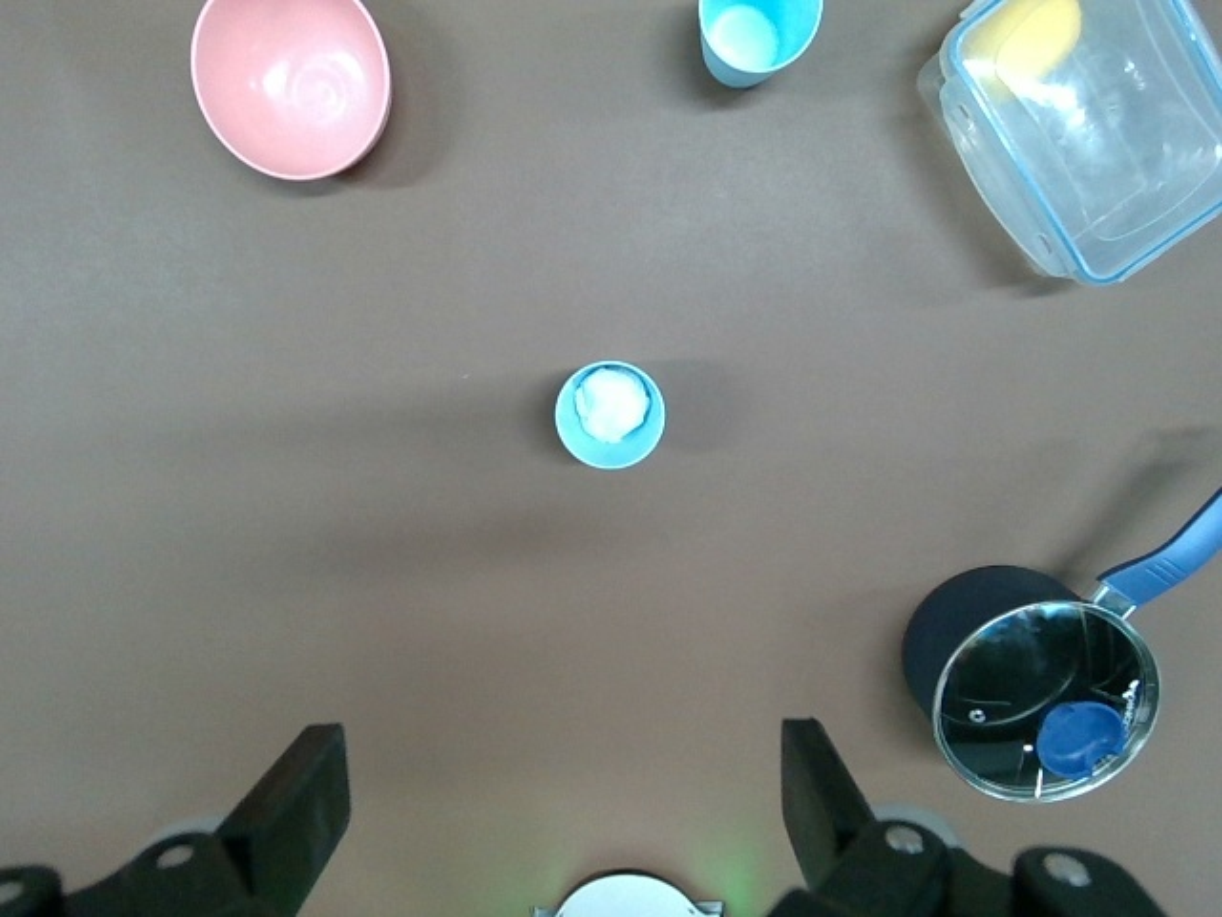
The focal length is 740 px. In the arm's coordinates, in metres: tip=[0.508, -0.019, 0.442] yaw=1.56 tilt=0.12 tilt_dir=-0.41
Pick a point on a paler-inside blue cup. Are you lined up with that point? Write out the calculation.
Paler-inside blue cup: at (611, 413)
Where the gripper would land: (620, 418)
Error right in the picture: about -0.006 m
Error up in the picture: about 0.004 m
Picture right, in the arm's axes = (cos(yaw), sin(yaw)) = (cos(1.56), sin(1.56)) = (0.011, 1.000)
Picture up, in the arm's axes = (-sin(yaw), cos(yaw)) = (-1.000, 0.011)
Move = error right * picture right + error up * picture up = -0.006 * (0.011, 1.000) + 0.004 * (-1.000, 0.011) = (-0.004, -0.006) m
Goal = tip + move = (0.508, -0.019) + (-0.004, -0.006) = (0.504, -0.025) m
Length of the move = sqrt((-0.004)^2 + (-0.006)^2) = 0.007 m
Lined up (within 0.02 m)? 0.007 < 0.02, so yes
